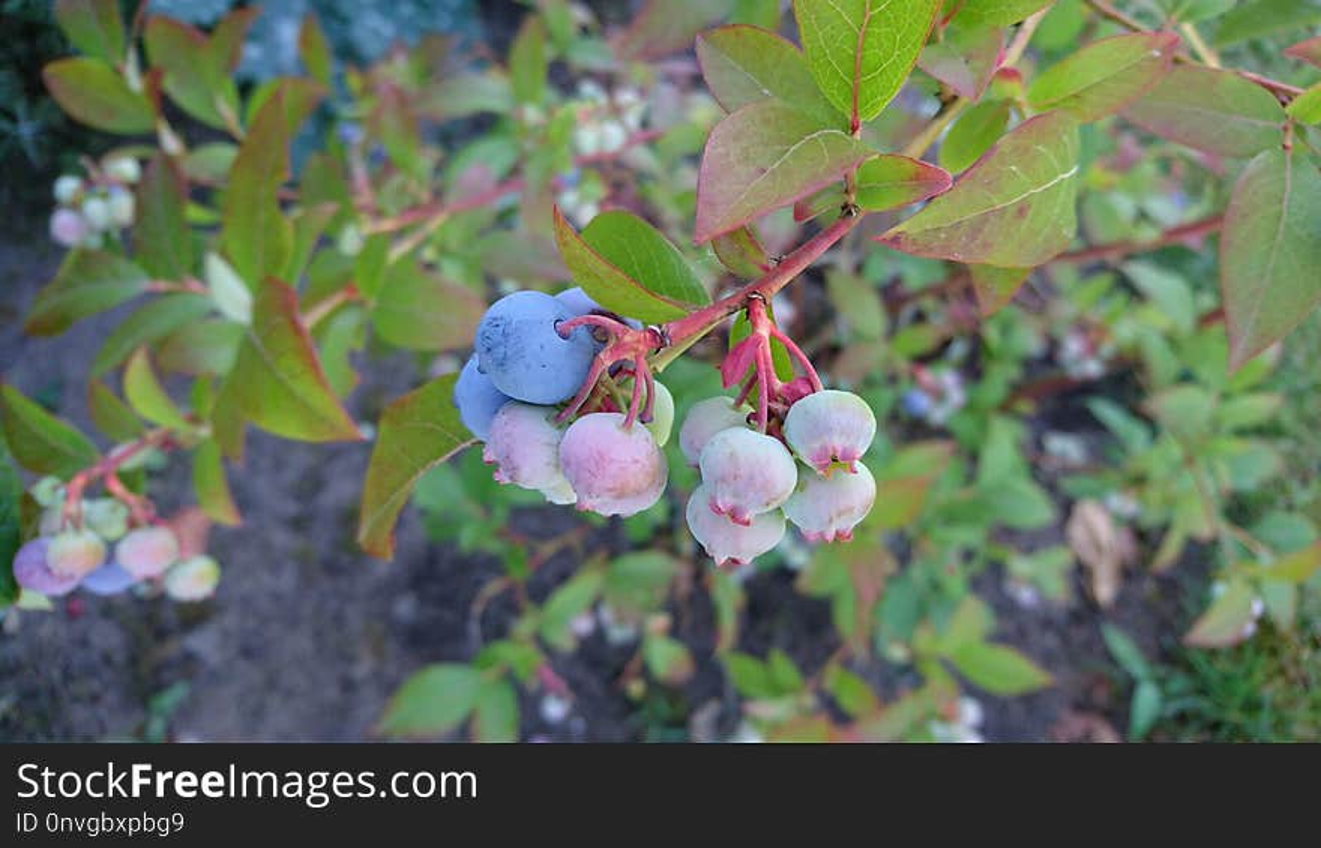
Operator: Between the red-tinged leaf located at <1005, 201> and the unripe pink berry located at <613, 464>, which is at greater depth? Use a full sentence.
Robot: Between the red-tinged leaf located at <1005, 201> and the unripe pink berry located at <613, 464>, the one lying at greater depth is the red-tinged leaf.
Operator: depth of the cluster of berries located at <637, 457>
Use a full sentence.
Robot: Measured from the camera, the cluster of berries located at <637, 457> is 0.142 m away.
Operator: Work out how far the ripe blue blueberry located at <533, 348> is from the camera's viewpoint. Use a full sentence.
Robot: Relative to the camera, the ripe blue blueberry located at <533, 348> sits at a depth of 0.147 m.
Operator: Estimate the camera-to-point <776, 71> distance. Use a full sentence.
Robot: Looking through the camera, point <776, 71> is about 0.171 m away.
